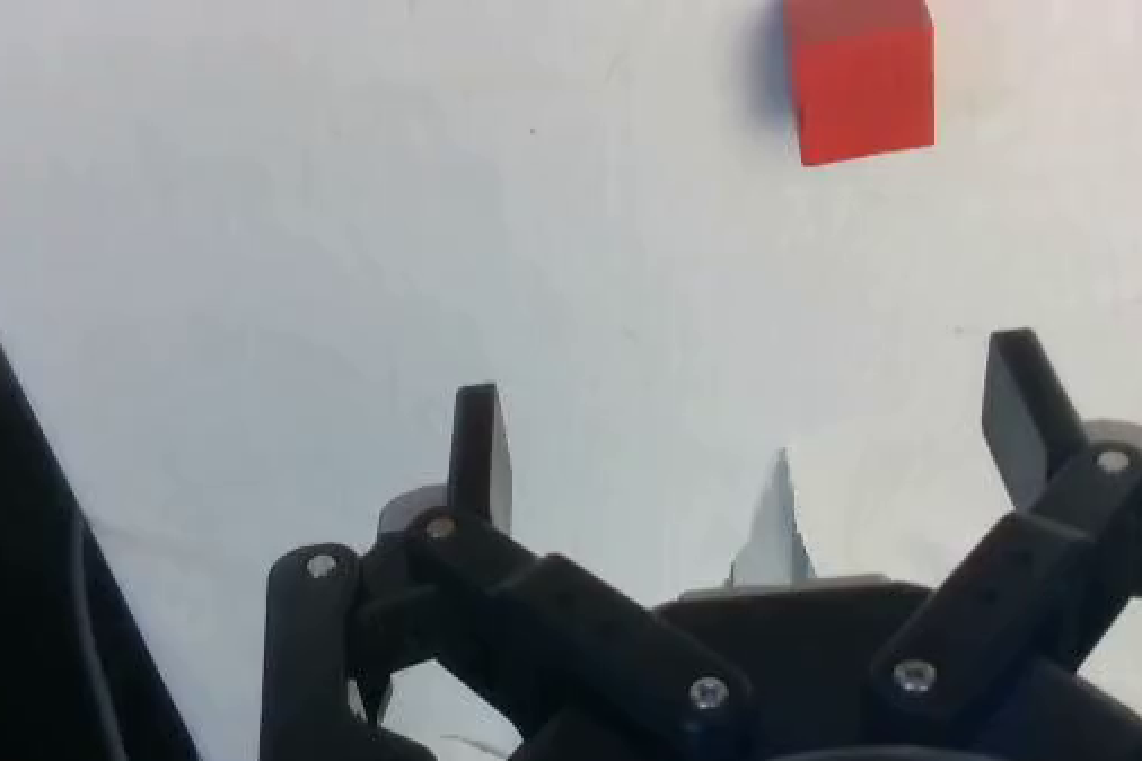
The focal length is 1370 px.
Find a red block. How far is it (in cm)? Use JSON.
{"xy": [861, 55], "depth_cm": 48.8}
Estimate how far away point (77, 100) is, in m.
0.566
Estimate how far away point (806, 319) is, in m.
0.630
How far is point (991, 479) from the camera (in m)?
0.697
